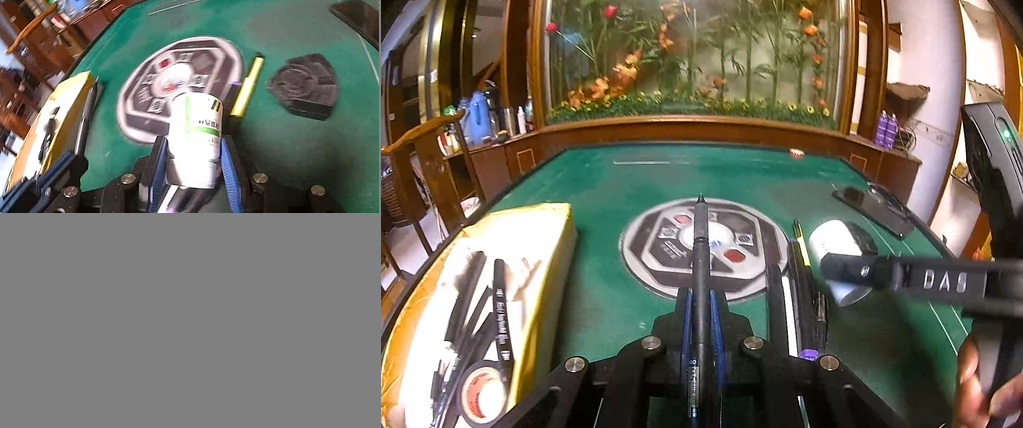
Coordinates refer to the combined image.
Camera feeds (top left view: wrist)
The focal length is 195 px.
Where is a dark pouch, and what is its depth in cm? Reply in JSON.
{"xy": [306, 86], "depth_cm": 14.8}
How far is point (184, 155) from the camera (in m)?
0.104
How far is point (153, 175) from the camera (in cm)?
8.1
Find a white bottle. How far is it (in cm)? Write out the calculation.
Location: (195, 130)
Edge pixels: (167, 139), (220, 141)
Size in the image = sqrt((220 - 167)^2 + (141 - 139)^2) = 53 px
Physical size ≈ 3.2 cm
Distance = focal length * physical size / size in the image = 195 * 3.2 / 53 = 11.8 cm
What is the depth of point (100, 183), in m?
0.199
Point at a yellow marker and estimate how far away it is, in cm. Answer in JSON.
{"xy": [247, 89], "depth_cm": 19.8}
